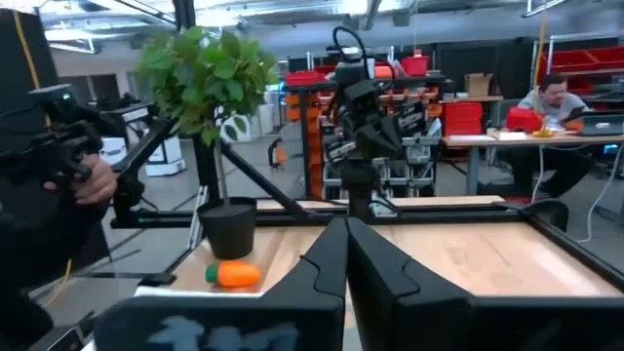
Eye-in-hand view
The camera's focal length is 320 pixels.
[request] depth check: pixel (590, 181) vs pixel (385, 37), which is farther
[reply] pixel (385, 37)
[request] Can you tell how far pixel (321, 35) is from the camera? [feet] Round it. Just the number.
[reply] 14
[request] Can you tell how far pixel (615, 70) is from the camera? [feet] Round it. Just the number.
[reply] 11
[request] how far away is pixel (149, 175) from the camera in this shot
[feet] Round it. Just the number.
[reply] 14
